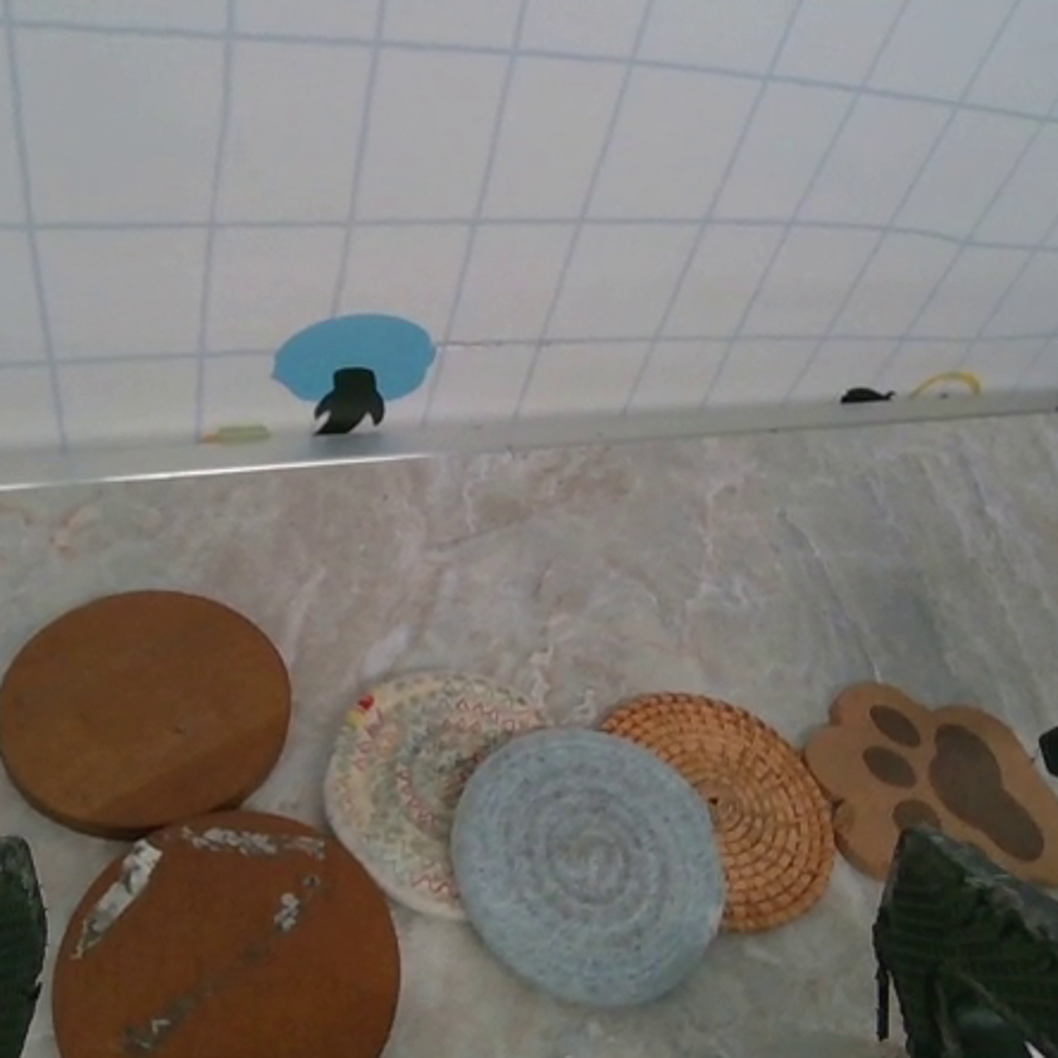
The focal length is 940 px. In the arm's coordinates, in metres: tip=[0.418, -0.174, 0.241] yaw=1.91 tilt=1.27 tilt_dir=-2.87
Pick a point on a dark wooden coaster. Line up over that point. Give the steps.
Dark wooden coaster: at (897, 761)
Where the gripper would land: below the image
Gap right in the image ~ 0.250 m
Gap up in the image ~ 0.189 m
Image right, in the arm's axes = (cos(yaw), sin(yaw)) = (cos(1.91), sin(1.91)) = (-0.333, 0.943)
Image up, in the arm's axes = (-sin(yaw), cos(yaw)) = (-0.943, -0.333)
Move = gap right * image right + gap up * image up = 0.250 * (-0.333, 0.943) + 0.189 * (-0.943, -0.333) = (-0.261, 0.173) m
Target = tip + move = (0.418, -0.174) + (-0.261, 0.173) = (0.157, -0.001) m
Distance to move = sqrt((-0.261)**2 + 0.173**2) = 0.313 m
Lined up already (within 0.02 m)? 0.313 >= 0.02, so no
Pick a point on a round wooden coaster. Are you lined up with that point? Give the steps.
Round wooden coaster: at (146, 706)
Where the gripper would land: below the image
Gap right in the image ~ -0.074 m
Gap up in the image ~ 0.169 m
Image right, in the arm's axes = (cos(yaw), sin(yaw)) = (cos(1.91), sin(1.91)) = (-0.333, 0.943)
Image up, in the arm's axes = (-sin(yaw), cos(yaw)) = (-0.943, -0.333)
Move = gap right * image right + gap up * image up = -0.074 * (-0.333, 0.943) + 0.169 * (-0.943, -0.333) = (-0.135, -0.126) m
Target = tip + move = (0.418, -0.174) + (-0.135, -0.126) = (0.283, -0.300) m
Distance to move = sqrt((-0.135)**2 + (-0.126)**2) = 0.185 m
Lined up (within 0.02 m)? 0.185 >= 0.02, so no
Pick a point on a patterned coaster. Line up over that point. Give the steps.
Patterned coaster: at (411, 747)
Where the gripper would land: below the image
Gap right in the image ~ 0.029 m
Gap up in the image ~ 0.168 m
Image right, in the arm's axes = (cos(yaw), sin(yaw)) = (cos(1.91), sin(1.91)) = (-0.333, 0.943)
Image up, in the arm's axes = (-sin(yaw), cos(yaw)) = (-0.943, -0.333)
Move = gap right * image right + gap up * image up = 0.029 * (-0.333, 0.943) + 0.168 * (-0.943, -0.333) = (-0.168, -0.029) m
Target = tip + move = (0.418, -0.174) + (-0.168, -0.029) = (0.250, -0.203) m
Distance to move = sqrt((-0.168)**2 + (-0.029)**2) = 0.170 m
Lined up already (within 0.02 m)? 0.170 >= 0.02, so no
